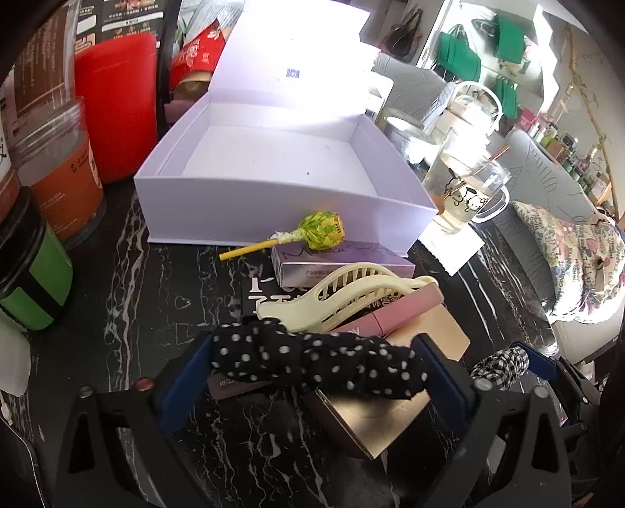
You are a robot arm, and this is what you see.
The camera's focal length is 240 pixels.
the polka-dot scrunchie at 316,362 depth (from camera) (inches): 3.3
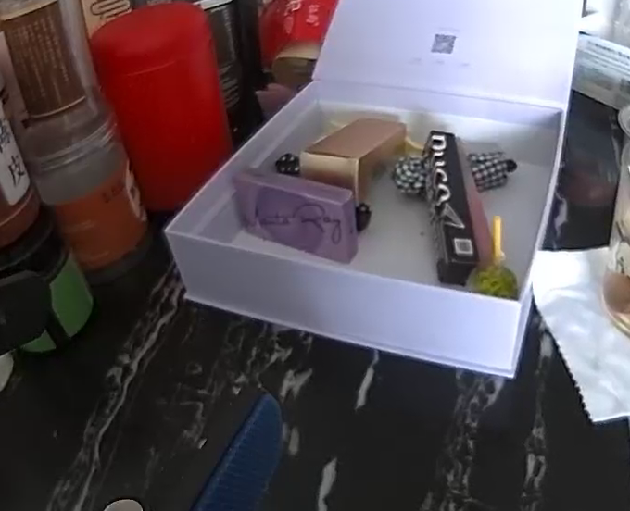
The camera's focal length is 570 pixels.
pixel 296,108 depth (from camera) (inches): 18.6
